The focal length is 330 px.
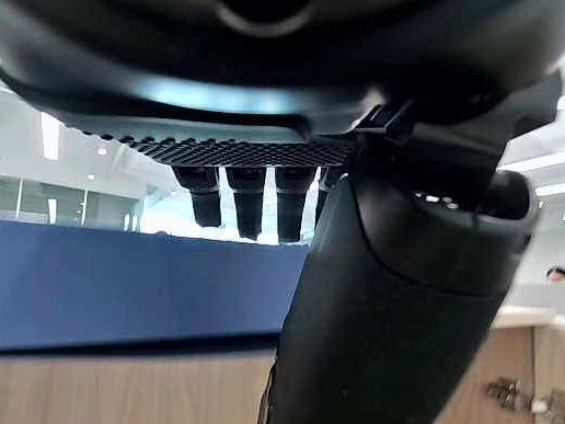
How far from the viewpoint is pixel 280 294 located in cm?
11.5

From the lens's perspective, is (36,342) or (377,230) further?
(36,342)

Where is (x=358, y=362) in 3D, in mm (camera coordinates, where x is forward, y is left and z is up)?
(63, -15, -29)

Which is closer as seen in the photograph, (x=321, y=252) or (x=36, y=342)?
(x=321, y=252)

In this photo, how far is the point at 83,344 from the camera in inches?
3.67

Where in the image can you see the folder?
[75,273]

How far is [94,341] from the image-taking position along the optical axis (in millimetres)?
93

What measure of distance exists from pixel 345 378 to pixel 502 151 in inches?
1.96

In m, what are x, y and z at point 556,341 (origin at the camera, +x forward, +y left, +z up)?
(0.489, -0.404, -0.191)

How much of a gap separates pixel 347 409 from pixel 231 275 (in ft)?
0.176

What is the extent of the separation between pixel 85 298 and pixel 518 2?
0.113 meters

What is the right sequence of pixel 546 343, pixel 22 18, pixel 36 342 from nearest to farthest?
pixel 22 18, pixel 36 342, pixel 546 343

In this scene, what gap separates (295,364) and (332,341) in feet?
0.045

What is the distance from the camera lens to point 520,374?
19.92 inches

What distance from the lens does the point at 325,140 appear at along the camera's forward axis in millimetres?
74

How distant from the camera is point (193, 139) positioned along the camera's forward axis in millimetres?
72

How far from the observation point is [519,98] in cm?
5.3

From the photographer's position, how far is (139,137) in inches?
2.74
